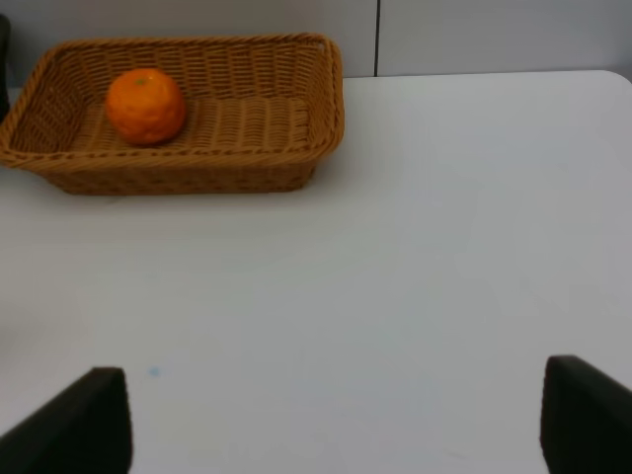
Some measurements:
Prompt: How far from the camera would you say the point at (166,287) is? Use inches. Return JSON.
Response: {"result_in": 19.0}

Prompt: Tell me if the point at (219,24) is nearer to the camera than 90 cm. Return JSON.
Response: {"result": true}

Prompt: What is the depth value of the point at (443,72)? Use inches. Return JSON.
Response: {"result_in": 26.5}

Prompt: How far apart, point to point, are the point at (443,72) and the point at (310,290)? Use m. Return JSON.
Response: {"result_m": 0.338}

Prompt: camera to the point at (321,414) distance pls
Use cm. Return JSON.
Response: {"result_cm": 40.3}

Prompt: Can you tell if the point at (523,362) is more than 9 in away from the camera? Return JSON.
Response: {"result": true}

